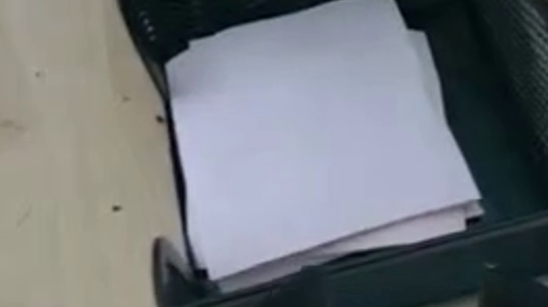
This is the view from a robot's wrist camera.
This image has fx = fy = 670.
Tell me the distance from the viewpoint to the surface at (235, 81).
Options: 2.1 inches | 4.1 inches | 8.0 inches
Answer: 8.0 inches
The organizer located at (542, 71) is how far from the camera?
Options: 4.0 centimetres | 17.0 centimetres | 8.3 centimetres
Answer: 17.0 centimetres
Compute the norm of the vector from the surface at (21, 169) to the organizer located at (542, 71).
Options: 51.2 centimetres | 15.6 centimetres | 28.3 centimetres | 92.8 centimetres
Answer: 15.6 centimetres
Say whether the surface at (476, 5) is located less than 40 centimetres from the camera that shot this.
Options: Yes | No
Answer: Yes
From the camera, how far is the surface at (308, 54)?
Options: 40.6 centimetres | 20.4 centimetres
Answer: 20.4 centimetres
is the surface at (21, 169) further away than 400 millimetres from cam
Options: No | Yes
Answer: No
